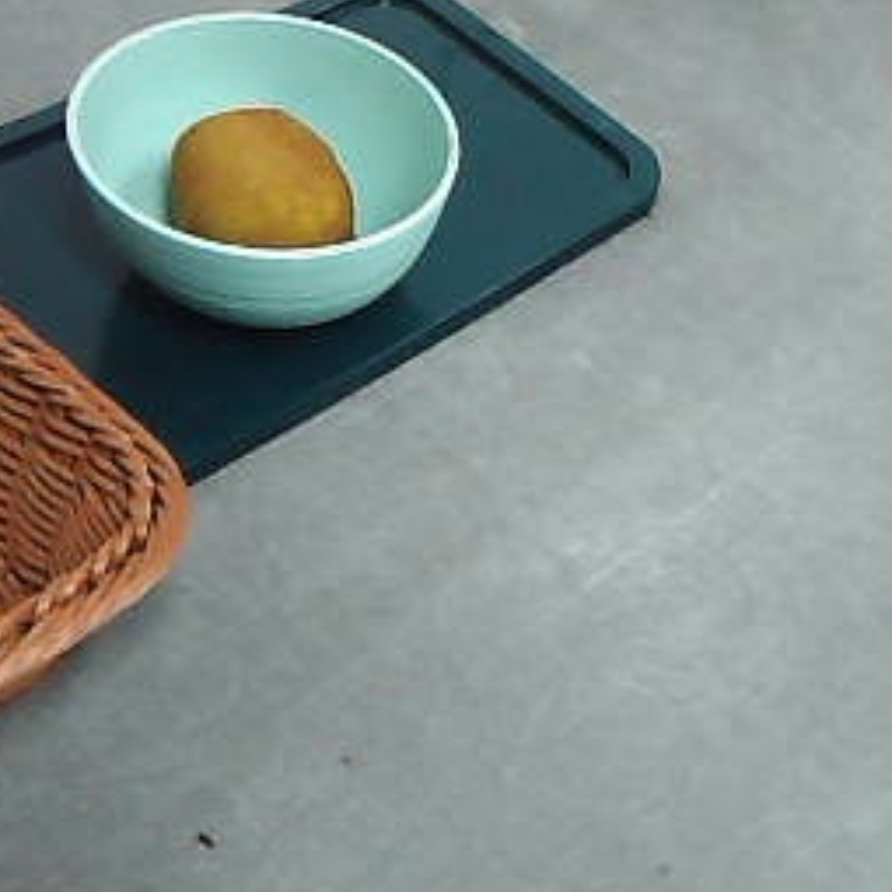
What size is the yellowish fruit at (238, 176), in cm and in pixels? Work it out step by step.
True size ≈ 5.6 cm
Edge pixels: (169, 176), (348, 176)
Size in the image = 348 - 169 = 179 px
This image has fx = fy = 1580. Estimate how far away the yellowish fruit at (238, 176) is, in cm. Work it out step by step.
Depth = focal length * true size / size in the image = 1580 * 5.6 / 179 = 49.4 cm
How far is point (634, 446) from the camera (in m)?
0.526
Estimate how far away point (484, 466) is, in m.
0.509
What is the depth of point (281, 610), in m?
0.462
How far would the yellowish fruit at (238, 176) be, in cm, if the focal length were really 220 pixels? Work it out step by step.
Depth = focal length * true size / size in the image = 220 * 5.6 / 179 = 6.9 cm
